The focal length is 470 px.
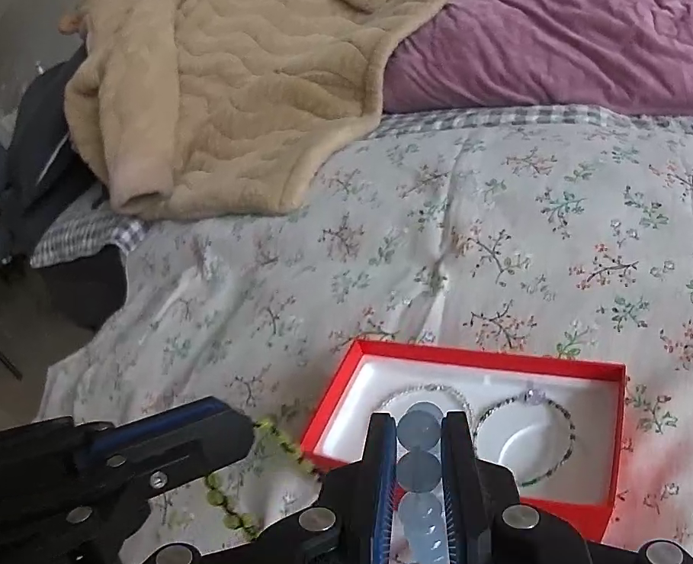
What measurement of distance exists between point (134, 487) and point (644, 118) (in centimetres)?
65.1

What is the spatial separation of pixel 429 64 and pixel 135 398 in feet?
1.943

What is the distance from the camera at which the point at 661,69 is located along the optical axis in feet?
1.547

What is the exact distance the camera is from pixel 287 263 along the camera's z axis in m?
0.539

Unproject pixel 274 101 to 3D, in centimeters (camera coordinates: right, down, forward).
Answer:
(-12.0, -28.3, 69.7)

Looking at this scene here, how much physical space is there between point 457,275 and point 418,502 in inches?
12.66

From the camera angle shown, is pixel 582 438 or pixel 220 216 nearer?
pixel 582 438

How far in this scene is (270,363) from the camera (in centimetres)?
40.8

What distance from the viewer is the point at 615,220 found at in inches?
14.59

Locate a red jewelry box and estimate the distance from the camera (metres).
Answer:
(473, 362), 0.284 metres

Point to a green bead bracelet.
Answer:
[217,494]

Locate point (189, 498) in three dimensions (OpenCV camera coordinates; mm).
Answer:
(-128, 164, 324)

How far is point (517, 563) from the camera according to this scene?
0.214 ft

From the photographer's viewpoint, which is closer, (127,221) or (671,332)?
(671,332)

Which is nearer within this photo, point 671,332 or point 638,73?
point 671,332

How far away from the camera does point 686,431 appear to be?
22.8cm

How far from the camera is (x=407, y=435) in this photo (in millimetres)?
113

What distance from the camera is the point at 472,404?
0.904ft

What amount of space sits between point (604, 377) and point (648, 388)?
0.058 meters

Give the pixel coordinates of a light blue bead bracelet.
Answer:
(420, 476)
